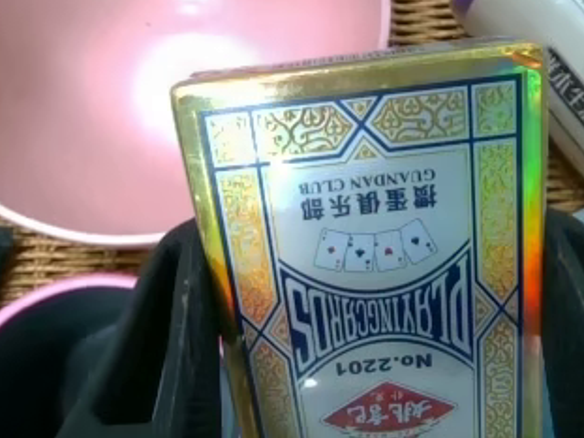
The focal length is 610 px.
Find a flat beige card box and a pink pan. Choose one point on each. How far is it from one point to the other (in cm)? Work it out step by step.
Flat beige card box: pixel (370, 282), depth ≈ 11.2 cm
Pink pan: pixel (14, 406), depth ≈ 19.6 cm
Offset across the image ≈ 11.8 cm
Depth offset = 19.6 − 11.2 = 8.4 cm
Total distance = √(offset across the image² + depth offset²) = √(11.8² + 8.4²) = 14.5 cm
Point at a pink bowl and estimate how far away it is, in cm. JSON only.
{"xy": [138, 46], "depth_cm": 24.6}
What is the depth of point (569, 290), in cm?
10.2
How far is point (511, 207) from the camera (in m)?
0.107
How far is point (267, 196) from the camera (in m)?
0.107
